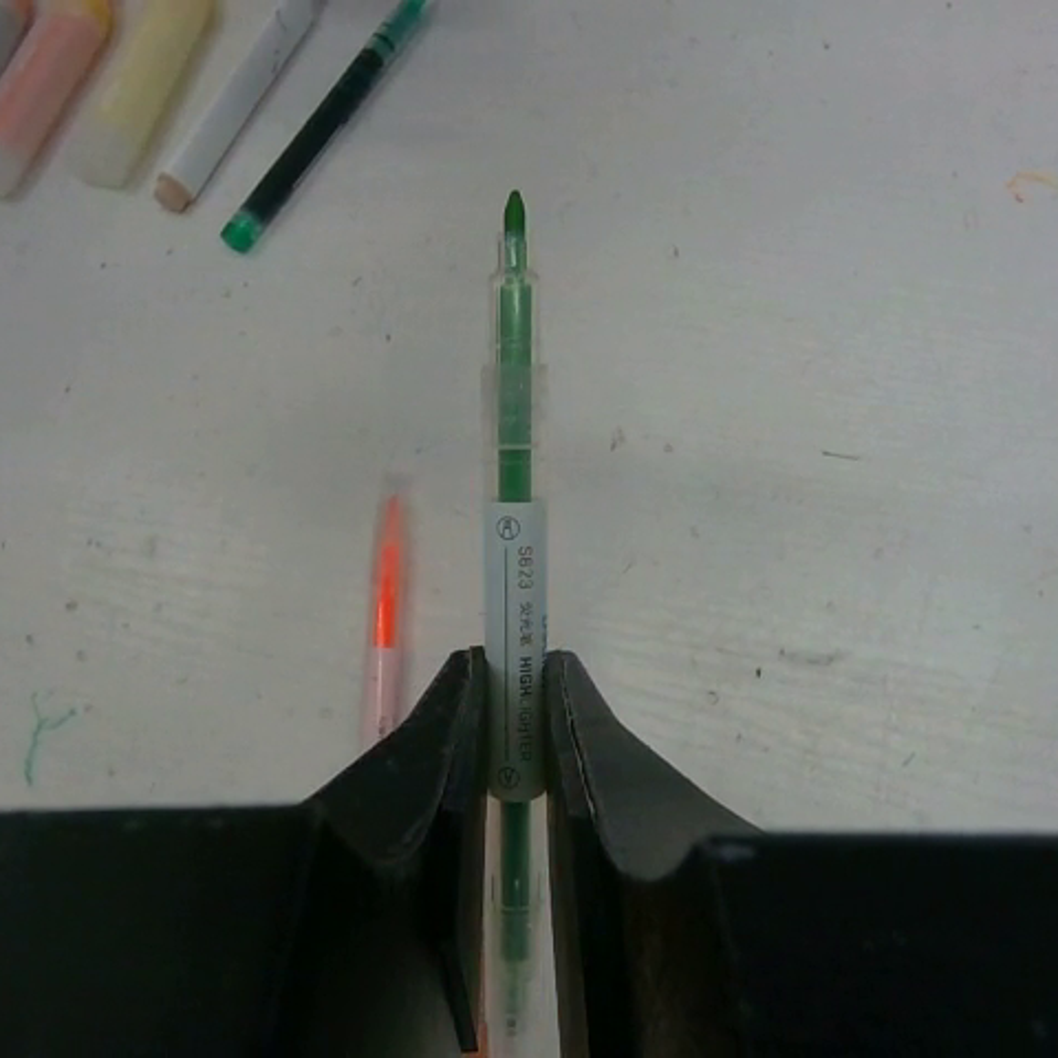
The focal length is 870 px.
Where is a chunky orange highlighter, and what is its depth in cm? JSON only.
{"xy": [56, 56], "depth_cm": 31.0}
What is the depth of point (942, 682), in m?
0.223
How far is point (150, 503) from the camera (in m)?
0.266
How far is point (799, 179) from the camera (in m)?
0.271
